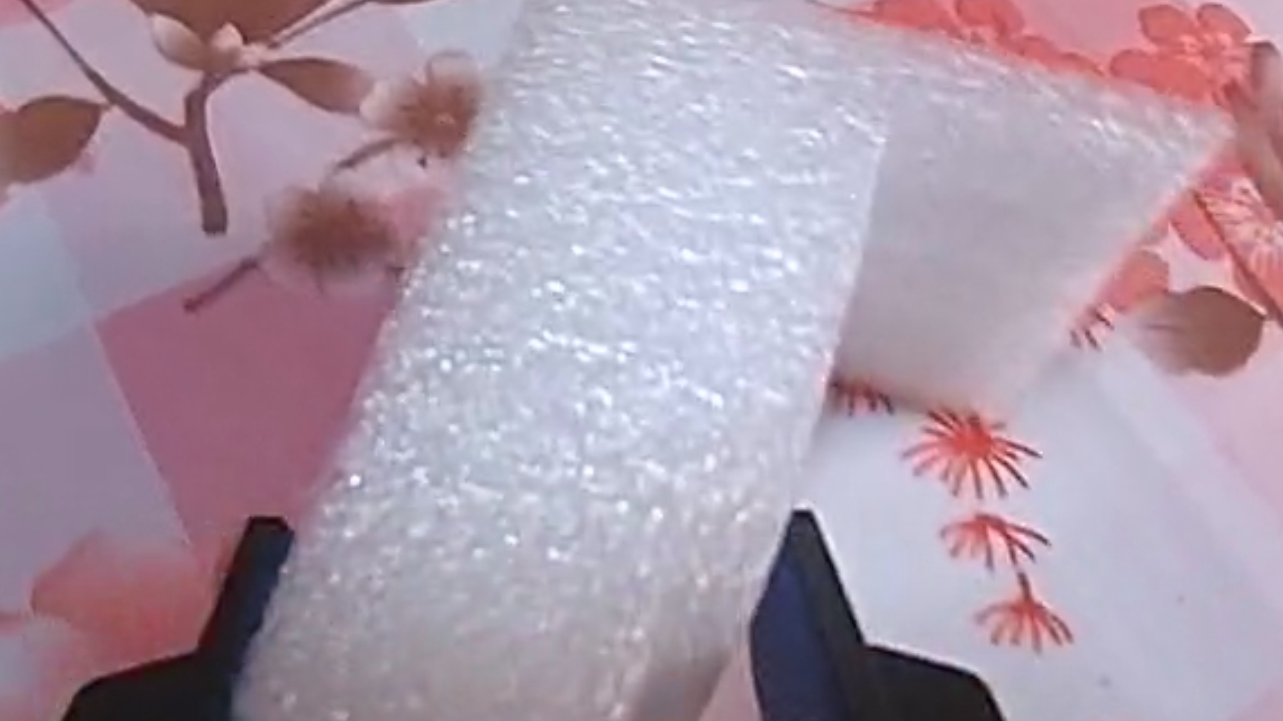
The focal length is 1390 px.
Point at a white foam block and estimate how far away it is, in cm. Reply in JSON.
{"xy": [544, 528], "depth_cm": 10.3}
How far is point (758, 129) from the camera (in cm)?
12.0
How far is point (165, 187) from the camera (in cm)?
17.9
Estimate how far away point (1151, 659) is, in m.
0.142
